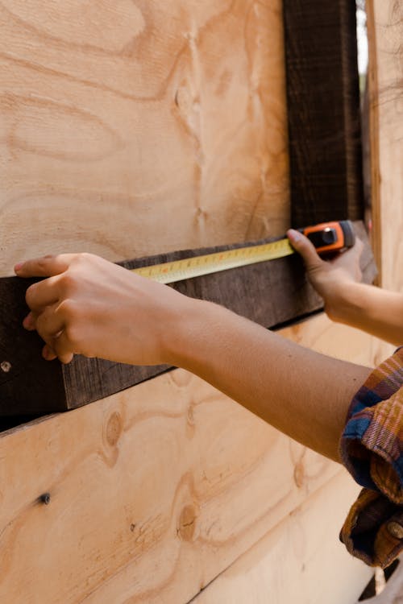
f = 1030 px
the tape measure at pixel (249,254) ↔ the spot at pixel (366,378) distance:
1.6 ft
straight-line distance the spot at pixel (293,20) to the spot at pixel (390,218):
1.4 ft
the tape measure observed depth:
5.1 ft
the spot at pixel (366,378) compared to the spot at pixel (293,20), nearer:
The spot at pixel (366,378)
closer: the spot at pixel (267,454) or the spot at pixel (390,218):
The spot at pixel (267,454)
